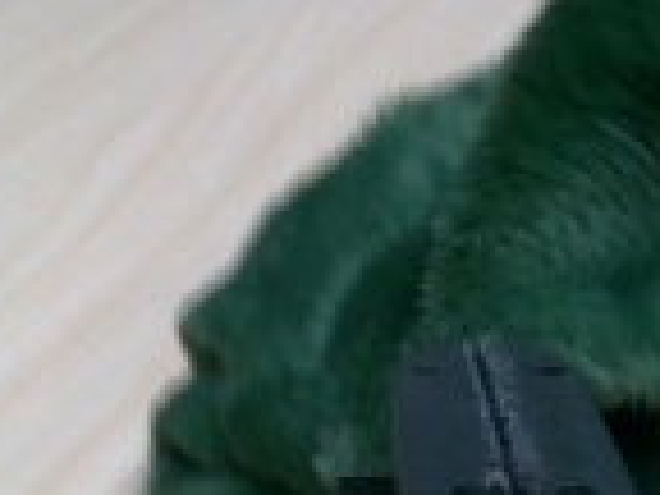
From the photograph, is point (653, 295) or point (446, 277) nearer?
point (653, 295)

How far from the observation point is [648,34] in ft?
0.42

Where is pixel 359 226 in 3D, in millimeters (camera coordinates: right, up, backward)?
(5, 3, -170)

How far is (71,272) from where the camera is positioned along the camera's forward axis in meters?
0.28

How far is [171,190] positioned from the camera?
0.31 metres

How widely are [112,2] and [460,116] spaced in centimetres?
29.4

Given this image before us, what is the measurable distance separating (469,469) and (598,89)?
58 mm

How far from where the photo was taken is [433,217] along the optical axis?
16.3 centimetres

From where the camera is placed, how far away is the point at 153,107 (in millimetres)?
355

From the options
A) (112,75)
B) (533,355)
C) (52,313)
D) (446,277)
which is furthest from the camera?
(112,75)

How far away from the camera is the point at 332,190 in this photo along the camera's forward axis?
17.8 centimetres

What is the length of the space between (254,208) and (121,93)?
0.09 meters

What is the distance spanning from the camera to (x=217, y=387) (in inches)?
6.86

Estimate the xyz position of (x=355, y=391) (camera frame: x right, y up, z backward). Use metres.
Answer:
(0.004, -0.023, -0.157)

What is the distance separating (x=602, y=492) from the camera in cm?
7.8

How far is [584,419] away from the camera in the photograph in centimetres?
8.9

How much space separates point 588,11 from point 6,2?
364mm

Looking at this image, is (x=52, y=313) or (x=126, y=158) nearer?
(x=52, y=313)

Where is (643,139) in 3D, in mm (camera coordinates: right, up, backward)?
(40, 14, -127)

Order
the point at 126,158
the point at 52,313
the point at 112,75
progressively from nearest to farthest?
the point at 52,313
the point at 126,158
the point at 112,75

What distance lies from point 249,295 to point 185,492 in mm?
36

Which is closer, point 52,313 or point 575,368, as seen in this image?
point 575,368

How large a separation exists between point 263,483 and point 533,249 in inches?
2.71
